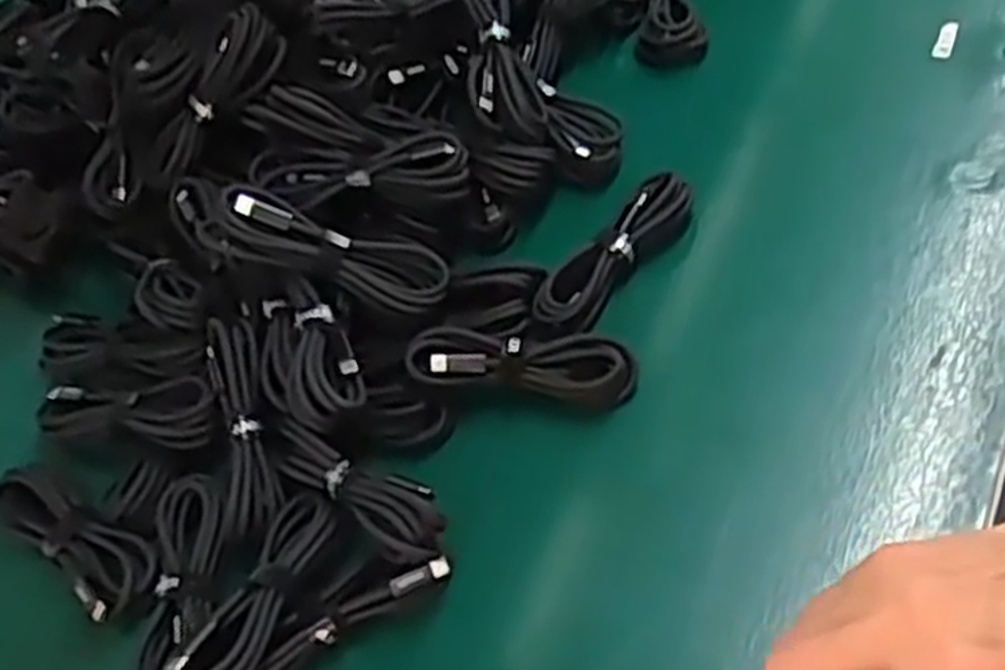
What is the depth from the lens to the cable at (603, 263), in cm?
52.8
